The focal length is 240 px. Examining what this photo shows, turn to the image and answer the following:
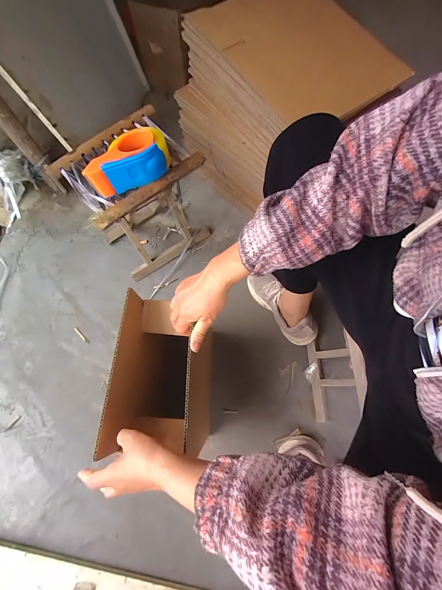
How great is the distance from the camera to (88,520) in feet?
1.693

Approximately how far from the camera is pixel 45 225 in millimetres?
783

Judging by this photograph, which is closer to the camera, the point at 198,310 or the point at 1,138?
the point at 198,310

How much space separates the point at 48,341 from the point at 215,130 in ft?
2.416

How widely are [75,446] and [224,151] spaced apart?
854mm

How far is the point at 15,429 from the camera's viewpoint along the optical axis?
1.927ft

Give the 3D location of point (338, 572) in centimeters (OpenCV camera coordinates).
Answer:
(8.7, 20.2, 17.1)

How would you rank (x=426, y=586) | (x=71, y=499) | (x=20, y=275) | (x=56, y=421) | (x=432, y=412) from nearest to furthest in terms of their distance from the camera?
(x=426, y=586), (x=432, y=412), (x=71, y=499), (x=56, y=421), (x=20, y=275)

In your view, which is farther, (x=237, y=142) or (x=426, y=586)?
(x=237, y=142)

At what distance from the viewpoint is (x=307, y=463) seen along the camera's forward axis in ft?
0.813

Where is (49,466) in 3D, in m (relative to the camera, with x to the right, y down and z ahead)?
(-0.405, 0.406, 0.559)

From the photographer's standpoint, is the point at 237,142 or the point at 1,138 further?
the point at 1,138

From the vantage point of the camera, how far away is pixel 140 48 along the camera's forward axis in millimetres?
858

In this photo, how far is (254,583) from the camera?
176 millimetres

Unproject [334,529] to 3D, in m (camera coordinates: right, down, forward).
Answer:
(0.092, 0.190, 0.191)

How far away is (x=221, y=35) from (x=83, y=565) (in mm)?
1100

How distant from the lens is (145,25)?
30.76 inches

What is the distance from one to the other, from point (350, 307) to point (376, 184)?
20.2cm

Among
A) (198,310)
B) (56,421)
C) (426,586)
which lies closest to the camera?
(426,586)

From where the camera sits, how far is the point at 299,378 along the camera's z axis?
630 mm

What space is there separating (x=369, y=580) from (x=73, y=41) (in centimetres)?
128.4

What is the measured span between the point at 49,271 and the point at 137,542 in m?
0.734

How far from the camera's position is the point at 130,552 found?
0.500 meters
